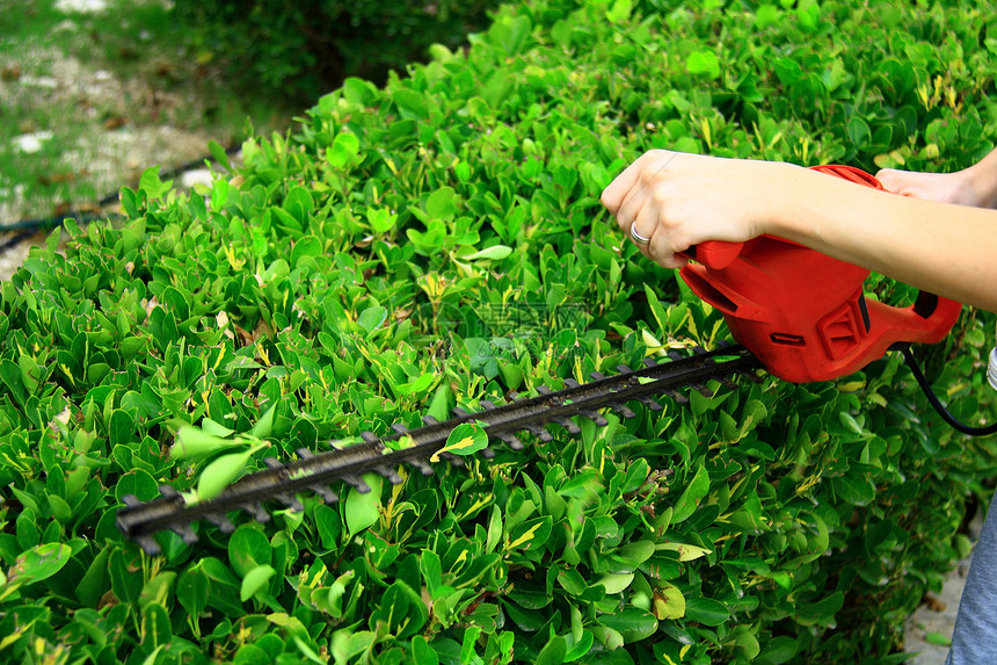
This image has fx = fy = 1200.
- I'd like to know the width of the red trimmer housing seen at (808,303). Use centimeters. Just the number.
= 21
- Before I go further, how long is the hedge trimmer blade seen at (428,443) (centimeters)? Just the number.
= 57
- What distance separates the red hedge trimmer seen at (729,277) from the camera (centimeters)? Just the number.
= 107
- What distance separates the red hedge trimmer seen at (729,277) from the red trimmer housing seen at (808,303) (centimeters)? Just the number.
= 9
- Roughly how long would you say the red hedge trimmer seen at (729,277) is (centimeters)? Just the number.
= 79
